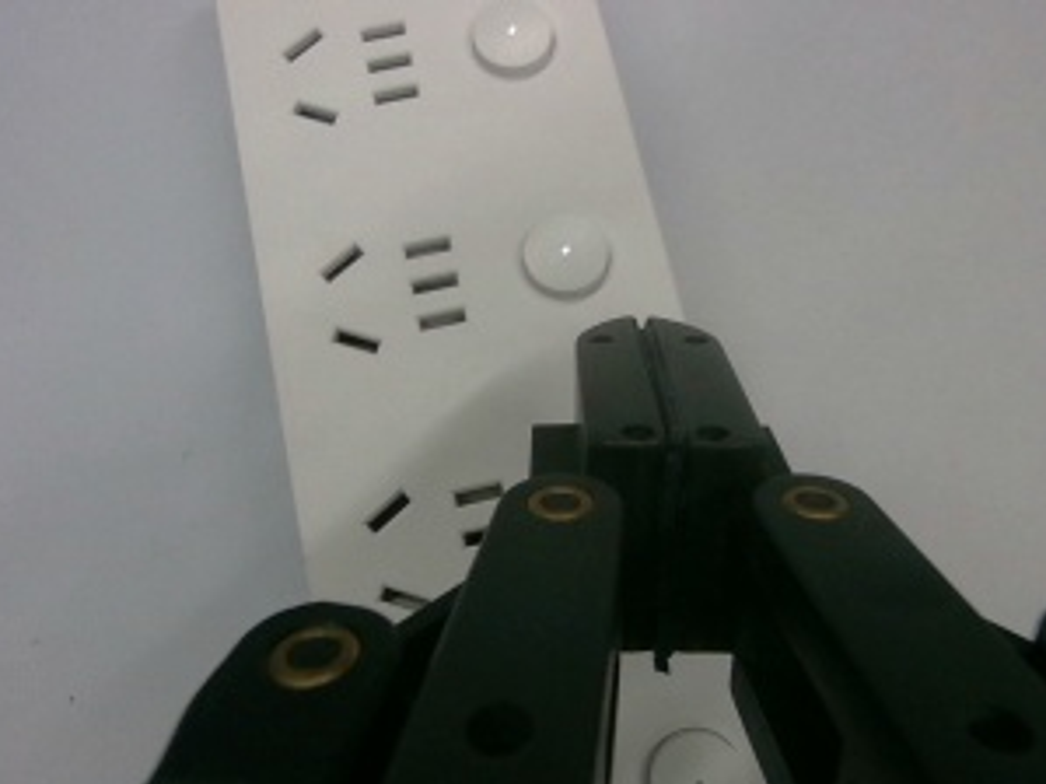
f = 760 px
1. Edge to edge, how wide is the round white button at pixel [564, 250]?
15 mm
